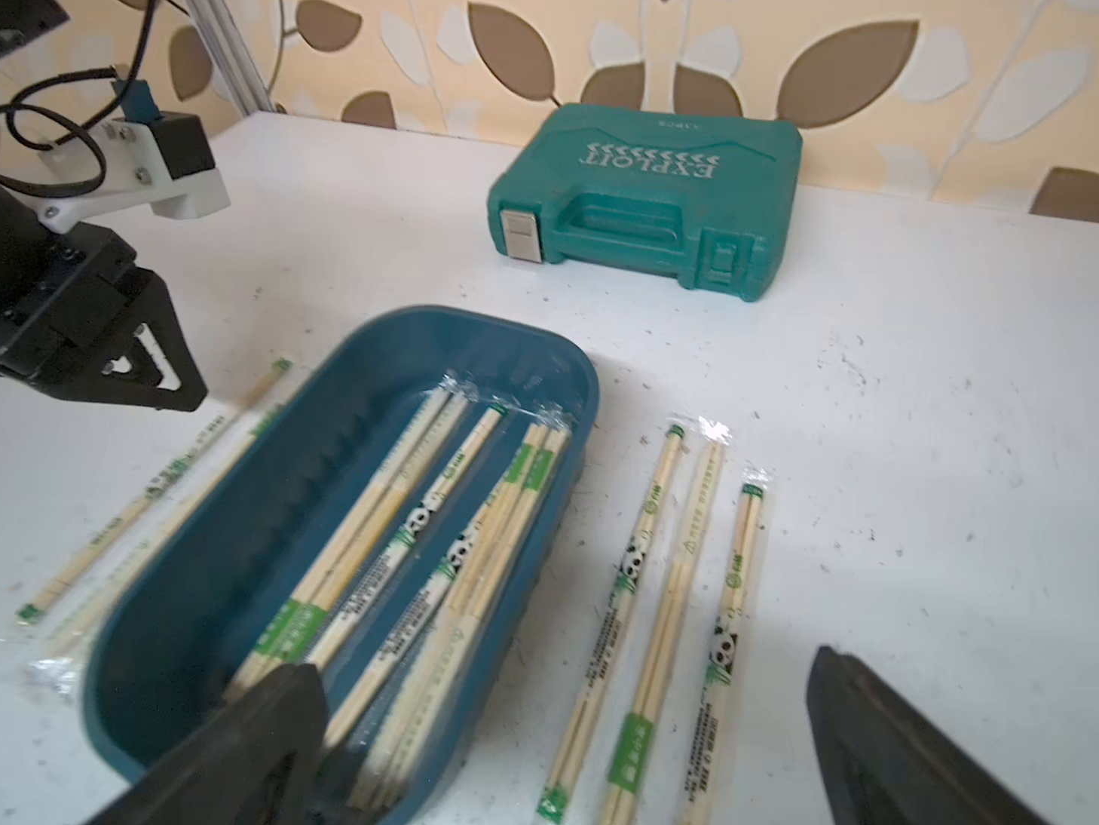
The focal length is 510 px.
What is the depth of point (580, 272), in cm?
44.5
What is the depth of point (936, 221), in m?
0.454
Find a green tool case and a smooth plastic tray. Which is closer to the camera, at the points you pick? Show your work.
Green tool case: at (658, 194), depth ≈ 41.3 cm
Smooth plastic tray: at (176, 639), depth ≈ 24.5 cm
Compare the depths: 24.5 < 41.3
Closer to the camera: smooth plastic tray
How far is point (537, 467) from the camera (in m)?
0.313
